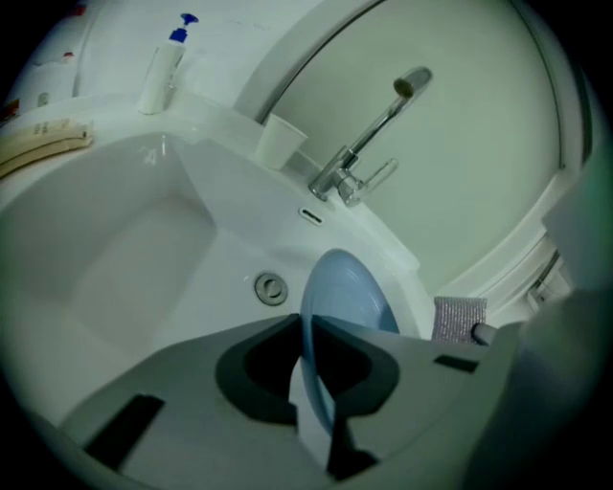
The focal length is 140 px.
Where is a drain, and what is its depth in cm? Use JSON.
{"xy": [270, 286], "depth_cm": 25.9}
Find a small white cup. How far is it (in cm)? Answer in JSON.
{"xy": [281, 142], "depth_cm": 19.0}
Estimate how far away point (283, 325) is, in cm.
8.6
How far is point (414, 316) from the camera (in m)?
0.277
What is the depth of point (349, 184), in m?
0.221
